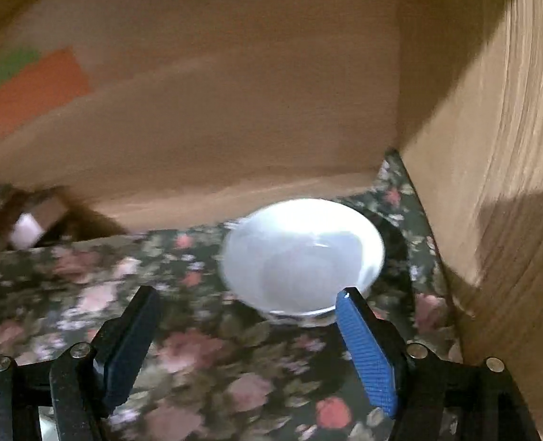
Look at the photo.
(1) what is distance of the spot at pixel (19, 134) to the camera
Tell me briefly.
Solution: Roughly 25.5 centimetres.
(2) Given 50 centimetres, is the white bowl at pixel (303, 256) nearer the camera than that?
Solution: Yes
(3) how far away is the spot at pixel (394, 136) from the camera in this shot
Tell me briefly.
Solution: That's 29.7 centimetres.
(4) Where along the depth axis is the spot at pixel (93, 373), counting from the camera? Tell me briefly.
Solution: I'd estimate 5.8 centimetres.
